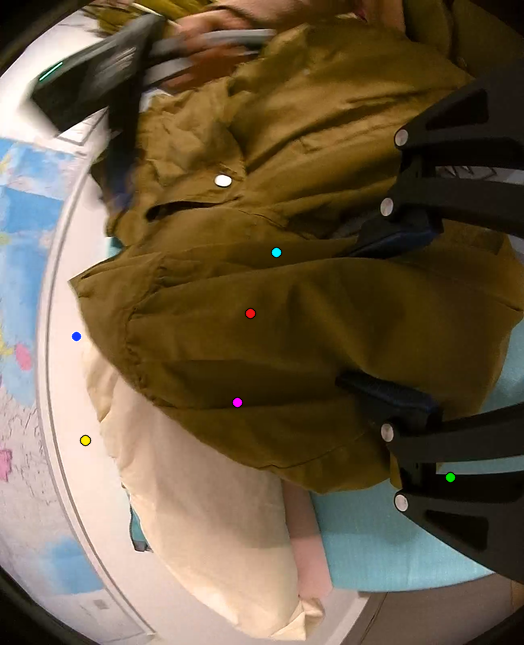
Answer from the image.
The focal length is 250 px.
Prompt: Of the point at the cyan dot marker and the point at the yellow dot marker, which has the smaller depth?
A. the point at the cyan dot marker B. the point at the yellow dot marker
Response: A

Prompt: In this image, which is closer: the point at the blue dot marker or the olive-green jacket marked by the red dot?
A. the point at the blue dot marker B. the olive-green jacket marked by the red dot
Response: B

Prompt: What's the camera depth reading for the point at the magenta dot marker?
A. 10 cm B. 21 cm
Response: A

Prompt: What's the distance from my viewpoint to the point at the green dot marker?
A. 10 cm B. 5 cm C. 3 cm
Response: B

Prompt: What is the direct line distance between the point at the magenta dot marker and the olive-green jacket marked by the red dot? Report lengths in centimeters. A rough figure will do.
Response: 4 cm

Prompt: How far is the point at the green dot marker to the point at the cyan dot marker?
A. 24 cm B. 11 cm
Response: B

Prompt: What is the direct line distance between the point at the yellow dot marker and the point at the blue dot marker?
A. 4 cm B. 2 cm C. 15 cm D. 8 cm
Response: C

